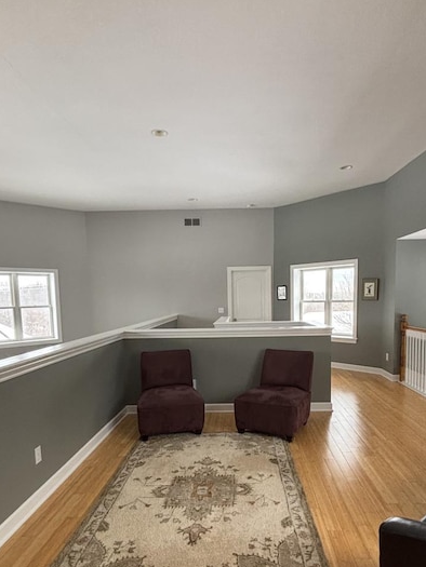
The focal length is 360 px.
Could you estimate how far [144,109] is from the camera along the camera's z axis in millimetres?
3591

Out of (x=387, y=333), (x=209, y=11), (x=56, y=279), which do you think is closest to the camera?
(x=209, y=11)

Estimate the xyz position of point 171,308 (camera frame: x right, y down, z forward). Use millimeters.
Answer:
(-835, 590, 7684)

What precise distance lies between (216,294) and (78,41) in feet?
17.4

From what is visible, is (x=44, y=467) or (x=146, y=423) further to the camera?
(x=146, y=423)

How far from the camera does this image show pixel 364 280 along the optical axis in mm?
6213

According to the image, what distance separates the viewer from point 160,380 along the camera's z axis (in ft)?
13.3

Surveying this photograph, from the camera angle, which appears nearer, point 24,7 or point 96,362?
point 24,7

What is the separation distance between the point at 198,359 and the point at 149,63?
2.91 meters

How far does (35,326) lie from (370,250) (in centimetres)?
626

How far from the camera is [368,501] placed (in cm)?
231

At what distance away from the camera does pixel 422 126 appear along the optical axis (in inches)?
156

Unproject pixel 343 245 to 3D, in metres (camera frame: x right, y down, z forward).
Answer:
(2.36, -0.62, 6.53)

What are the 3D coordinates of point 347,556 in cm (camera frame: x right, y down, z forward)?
(76, 155, 181)

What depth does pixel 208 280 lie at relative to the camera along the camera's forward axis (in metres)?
7.60

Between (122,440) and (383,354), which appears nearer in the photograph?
(122,440)

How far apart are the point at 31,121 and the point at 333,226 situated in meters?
4.84

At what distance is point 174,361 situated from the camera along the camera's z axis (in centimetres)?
415

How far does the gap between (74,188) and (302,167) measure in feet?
11.4

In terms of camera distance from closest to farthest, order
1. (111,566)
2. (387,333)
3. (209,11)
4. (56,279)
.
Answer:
1. (111,566)
2. (209,11)
3. (387,333)
4. (56,279)

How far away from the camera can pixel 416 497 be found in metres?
2.32

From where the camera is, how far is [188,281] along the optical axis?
764 centimetres

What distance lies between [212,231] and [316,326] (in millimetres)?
3848
